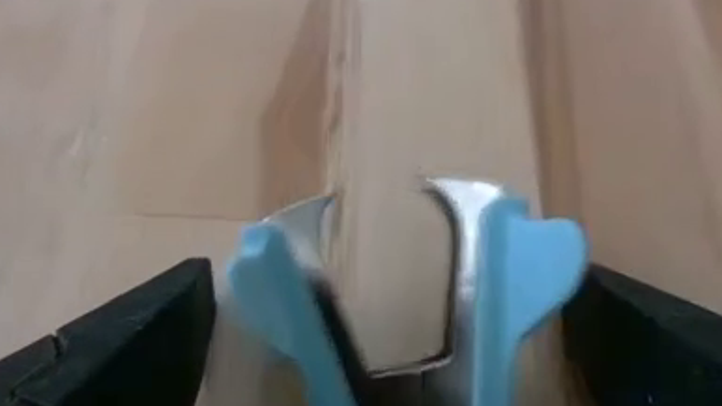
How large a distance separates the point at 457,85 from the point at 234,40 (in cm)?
5.1

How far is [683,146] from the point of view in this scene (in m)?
0.129

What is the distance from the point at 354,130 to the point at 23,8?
0.086m

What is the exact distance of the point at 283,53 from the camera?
5.33 inches

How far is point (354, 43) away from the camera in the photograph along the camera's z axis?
138 mm

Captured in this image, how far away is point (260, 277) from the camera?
90 mm

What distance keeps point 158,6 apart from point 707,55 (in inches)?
5.04

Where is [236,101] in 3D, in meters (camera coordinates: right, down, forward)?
(-0.027, -0.022, 0.129)

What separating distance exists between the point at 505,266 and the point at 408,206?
0.035 metres

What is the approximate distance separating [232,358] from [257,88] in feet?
0.191

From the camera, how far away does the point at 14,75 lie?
5.12 inches

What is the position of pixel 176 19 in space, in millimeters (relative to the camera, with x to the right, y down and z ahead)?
(-43, -43, 139)

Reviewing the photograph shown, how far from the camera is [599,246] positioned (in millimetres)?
117

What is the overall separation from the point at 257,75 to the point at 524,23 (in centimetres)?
6.4

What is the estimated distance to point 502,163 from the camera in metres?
0.125

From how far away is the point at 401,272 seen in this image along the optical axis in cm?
11.3

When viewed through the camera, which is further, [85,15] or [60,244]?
[85,15]

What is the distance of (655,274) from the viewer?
11.5 centimetres

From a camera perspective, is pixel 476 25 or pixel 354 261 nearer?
pixel 354 261

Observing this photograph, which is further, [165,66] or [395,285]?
[165,66]

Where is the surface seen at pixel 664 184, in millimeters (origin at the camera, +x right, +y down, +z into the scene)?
(61, -4, 124)
